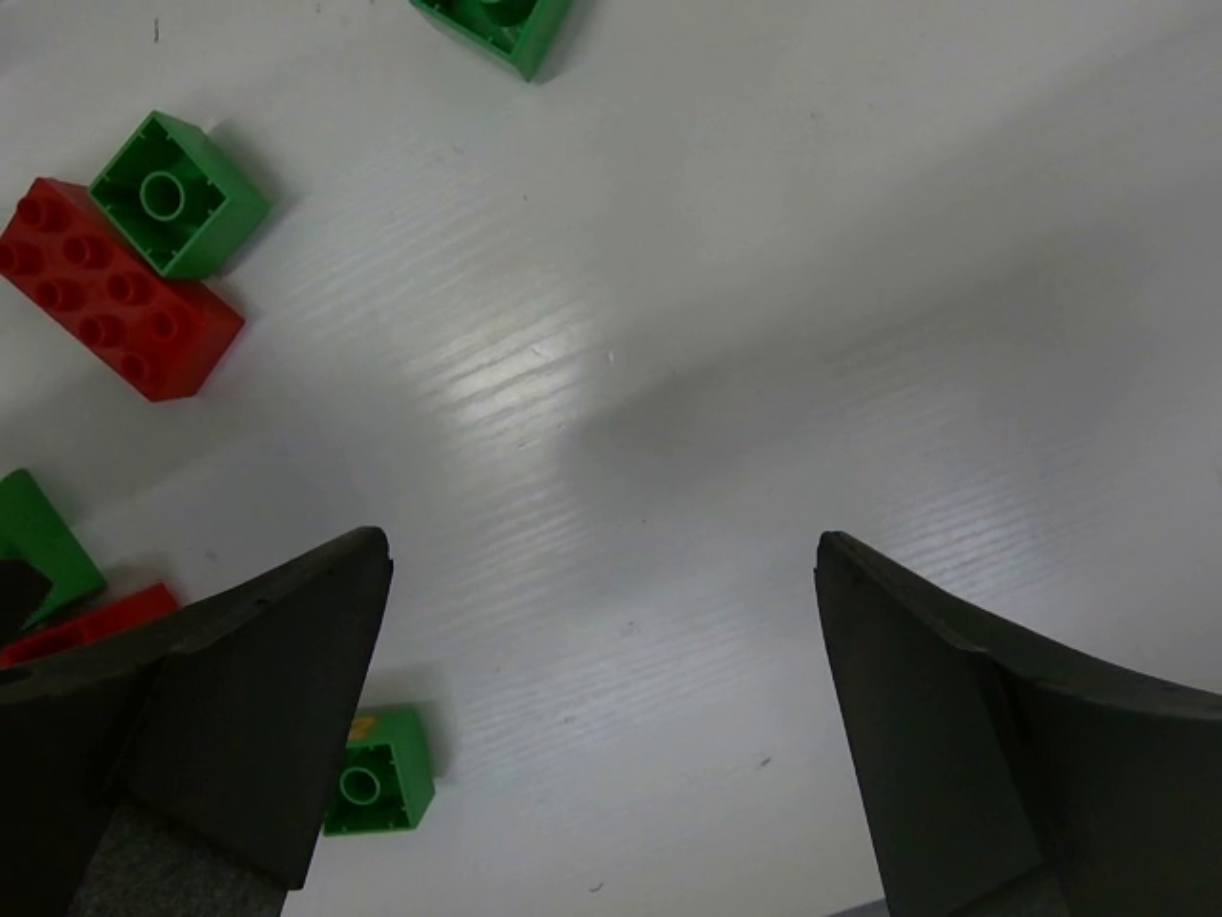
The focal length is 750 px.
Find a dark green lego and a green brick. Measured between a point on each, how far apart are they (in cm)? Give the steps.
Dark green lego: pixel (384, 793), depth ≈ 23.6 cm
Green brick: pixel (172, 191), depth ≈ 21.1 cm
Gap across the image ≈ 19.0 cm
Depth gap = 23.6 − 21.1 = 2.5 cm
Distance = √(gap across the image² + depth gap²) = √(19.0² + 2.5²) = 19.2 cm
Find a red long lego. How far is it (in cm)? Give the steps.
Position in the image: (159, 333)
Edge pixels: (75, 337), (139, 258)
Span in pixels = √((139 − 75)² + (337 − 258)²) = 102 px
Actual span ≈ 3.0 cm
Depth = focal length × actual span / span in pixels = 750 × 3.0 / 102 = 22.1 cm
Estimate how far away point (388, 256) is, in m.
0.223
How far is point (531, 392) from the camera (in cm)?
22.6
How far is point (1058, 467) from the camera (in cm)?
21.4
